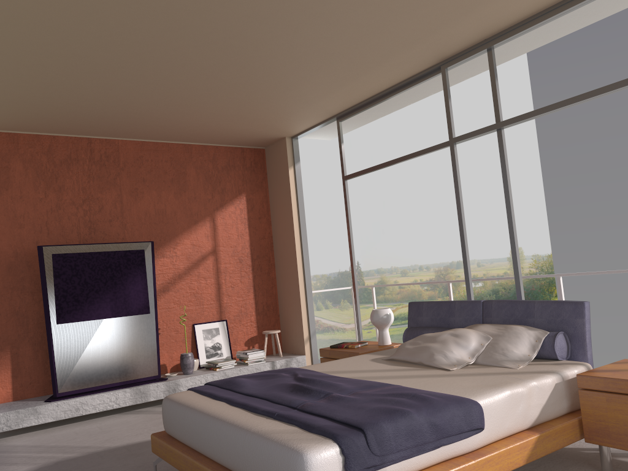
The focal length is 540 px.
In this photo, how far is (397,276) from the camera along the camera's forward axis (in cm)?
2370

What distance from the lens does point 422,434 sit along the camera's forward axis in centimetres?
252

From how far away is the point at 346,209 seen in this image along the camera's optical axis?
6.45 m

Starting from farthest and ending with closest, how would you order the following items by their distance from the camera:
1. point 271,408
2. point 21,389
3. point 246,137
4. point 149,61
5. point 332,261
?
point 332,261
point 246,137
point 21,389
point 149,61
point 271,408

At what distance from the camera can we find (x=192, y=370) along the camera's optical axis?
6379mm

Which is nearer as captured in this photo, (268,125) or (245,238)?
(268,125)

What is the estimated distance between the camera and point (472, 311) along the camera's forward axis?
4372mm

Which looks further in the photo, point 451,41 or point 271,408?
point 451,41

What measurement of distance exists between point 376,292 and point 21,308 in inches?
746

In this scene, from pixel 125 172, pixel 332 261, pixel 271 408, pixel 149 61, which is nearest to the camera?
pixel 271 408

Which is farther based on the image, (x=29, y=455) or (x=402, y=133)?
(x=402, y=133)

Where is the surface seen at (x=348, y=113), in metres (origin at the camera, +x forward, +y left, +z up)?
(6.35, -0.40, 1.43)

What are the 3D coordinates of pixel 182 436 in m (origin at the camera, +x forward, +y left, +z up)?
(3.33, 0.80, -1.23)

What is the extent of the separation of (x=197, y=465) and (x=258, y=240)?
4643 mm

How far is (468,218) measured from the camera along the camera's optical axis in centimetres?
2358

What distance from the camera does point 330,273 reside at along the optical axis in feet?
78.7

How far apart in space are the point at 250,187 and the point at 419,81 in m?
3.00

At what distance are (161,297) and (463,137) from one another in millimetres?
4012

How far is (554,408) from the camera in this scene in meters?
3.15

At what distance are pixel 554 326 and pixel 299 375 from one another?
1.79 meters

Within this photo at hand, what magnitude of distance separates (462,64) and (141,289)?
13.5ft

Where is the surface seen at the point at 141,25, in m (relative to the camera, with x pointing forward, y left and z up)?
(3.87, 1.23, 1.50)

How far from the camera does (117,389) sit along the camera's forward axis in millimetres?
5775
